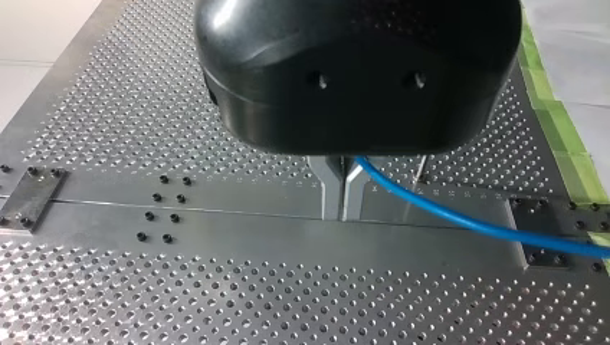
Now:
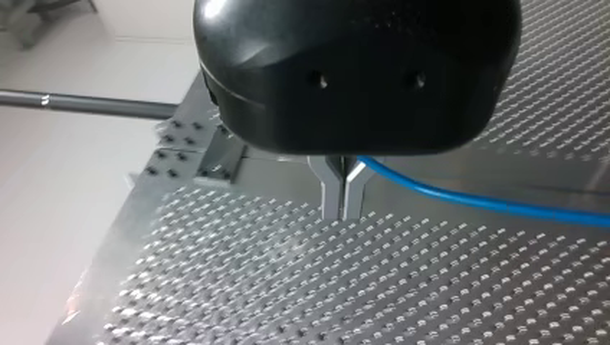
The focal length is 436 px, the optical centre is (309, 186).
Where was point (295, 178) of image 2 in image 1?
[106, 223]
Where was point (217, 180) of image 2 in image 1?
[18, 229]
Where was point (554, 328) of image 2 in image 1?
out of view
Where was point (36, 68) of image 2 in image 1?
out of view
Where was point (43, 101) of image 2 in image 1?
out of view
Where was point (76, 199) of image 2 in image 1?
out of view
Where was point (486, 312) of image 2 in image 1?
out of view
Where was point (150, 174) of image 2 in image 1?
out of view
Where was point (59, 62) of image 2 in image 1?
out of view
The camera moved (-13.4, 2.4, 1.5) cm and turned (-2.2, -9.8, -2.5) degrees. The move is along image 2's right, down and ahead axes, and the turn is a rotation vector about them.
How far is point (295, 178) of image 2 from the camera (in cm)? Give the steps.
Same point in image 1: (106, 223)
Lens distortion: small
With the camera's turn undone = (106, 223) rotated by (2.2, 9.8, 2.5) degrees = (190, 198)
Parallax in x = 190 - 295 = -105 px
Pixels from centre = 190 - 309 = -119 px
Depth = (focal length * move right - pixels from centre * move ahead) / parallax = (436 * (-13.4) - (-119) * 1.5) / (-105) = (-5842.4 - (-178.5)) / (-105) = -5663.9 / (-105) = 53.9 cm
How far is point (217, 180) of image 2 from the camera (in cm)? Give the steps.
Same point in image 1: (18, 229)
Lens distortion: small
With the camera's turn undone = (18, 229) rotated by (2.2, 9.8, 2.5) degrees = (115, 199)
Parallax in x = 115 - 217 = -102 px
Pixels from centre = 115 - 309 = -194 px
Depth = (focal length * move right - pixels from centre * move ahead) / parallax = (436 * (-13.4) - (-194) * 1.5) / (-102) = (-5842.4 - (-291)) / (-102) = -5551.4 / (-102) = 54.4 cm
